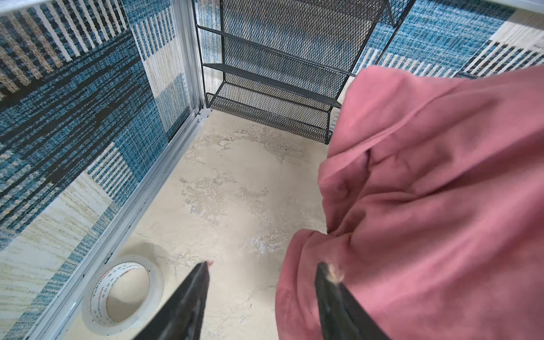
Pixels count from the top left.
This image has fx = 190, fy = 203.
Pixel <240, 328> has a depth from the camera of 31.7 centimeters.
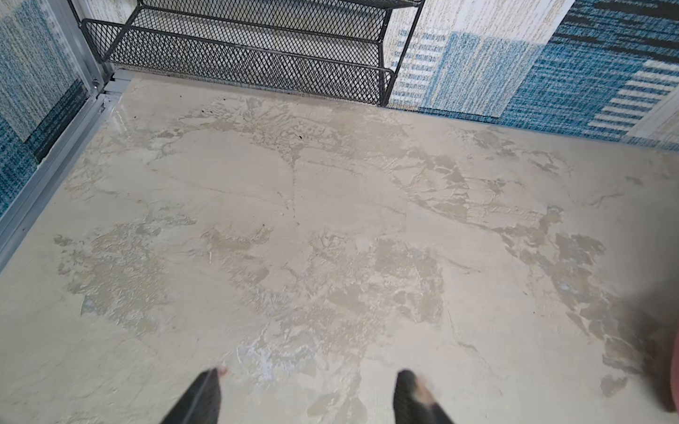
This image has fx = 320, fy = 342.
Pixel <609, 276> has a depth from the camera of 39.0 centimeters.
